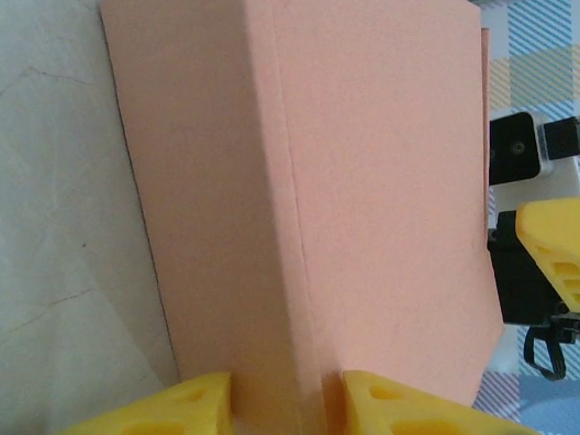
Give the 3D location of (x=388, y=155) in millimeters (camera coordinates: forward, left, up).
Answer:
(110, -25, 16)

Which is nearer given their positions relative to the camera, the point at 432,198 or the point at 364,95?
the point at 364,95

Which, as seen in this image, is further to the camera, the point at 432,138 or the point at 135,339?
the point at 432,138

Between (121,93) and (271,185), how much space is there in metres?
0.04

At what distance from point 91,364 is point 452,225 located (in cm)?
12.1

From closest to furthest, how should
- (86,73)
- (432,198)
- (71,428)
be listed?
(71,428) < (86,73) < (432,198)

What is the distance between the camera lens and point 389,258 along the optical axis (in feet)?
0.36

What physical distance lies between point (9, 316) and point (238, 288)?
3.9 centimetres

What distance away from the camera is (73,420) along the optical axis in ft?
0.26

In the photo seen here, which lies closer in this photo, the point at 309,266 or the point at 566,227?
the point at 309,266

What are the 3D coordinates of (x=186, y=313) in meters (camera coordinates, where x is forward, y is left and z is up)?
(0.094, 0.023, -0.021)

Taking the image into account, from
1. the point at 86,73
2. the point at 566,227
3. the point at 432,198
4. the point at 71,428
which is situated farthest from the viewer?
the point at 566,227

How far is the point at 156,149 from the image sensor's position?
0.09 meters

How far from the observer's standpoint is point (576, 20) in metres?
0.69

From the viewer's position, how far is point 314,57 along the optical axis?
8.4cm

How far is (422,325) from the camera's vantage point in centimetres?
12.9

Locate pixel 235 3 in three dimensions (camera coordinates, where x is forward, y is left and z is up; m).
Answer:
(0.069, 0.009, 0.034)

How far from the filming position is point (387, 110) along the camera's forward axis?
0.363ft

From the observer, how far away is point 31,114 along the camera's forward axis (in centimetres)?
7.6

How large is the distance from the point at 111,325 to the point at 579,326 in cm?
28.3

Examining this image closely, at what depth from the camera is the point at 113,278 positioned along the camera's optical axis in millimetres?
90

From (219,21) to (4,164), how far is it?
43 millimetres

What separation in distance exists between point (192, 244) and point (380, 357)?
0.05 meters
